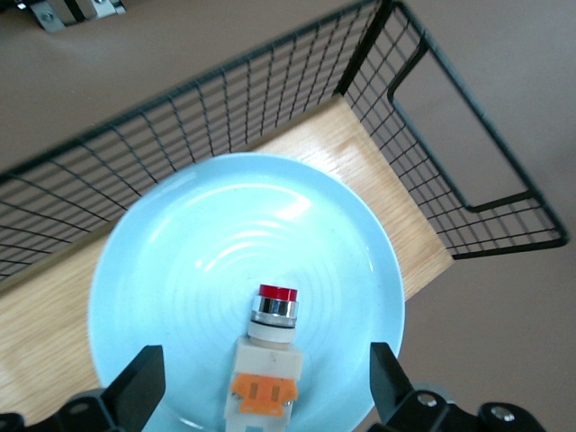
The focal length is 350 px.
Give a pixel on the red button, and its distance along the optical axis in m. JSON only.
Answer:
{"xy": [267, 361], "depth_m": 0.233}

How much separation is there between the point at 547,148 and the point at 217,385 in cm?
62.4

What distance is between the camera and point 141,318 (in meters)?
0.228

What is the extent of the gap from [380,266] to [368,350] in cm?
5.9

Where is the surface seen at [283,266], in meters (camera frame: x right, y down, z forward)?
(-0.005, 0.033, 0.247)

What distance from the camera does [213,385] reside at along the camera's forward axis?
23.9 cm

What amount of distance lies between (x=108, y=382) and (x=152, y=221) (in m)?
0.103

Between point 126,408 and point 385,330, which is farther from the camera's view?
point 385,330

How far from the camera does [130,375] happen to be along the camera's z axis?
0.401ft

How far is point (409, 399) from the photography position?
107 mm

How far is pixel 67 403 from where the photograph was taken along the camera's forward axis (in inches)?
4.11

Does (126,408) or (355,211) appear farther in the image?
(355,211)

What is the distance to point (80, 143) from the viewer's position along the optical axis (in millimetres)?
216

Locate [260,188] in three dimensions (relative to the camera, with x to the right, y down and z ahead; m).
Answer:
(-0.021, -0.022, 0.243)

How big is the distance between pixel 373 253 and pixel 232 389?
0.128 metres

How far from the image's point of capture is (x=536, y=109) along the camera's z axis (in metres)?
0.585

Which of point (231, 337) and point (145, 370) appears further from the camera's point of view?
point (231, 337)

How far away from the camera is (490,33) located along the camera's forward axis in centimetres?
59.9
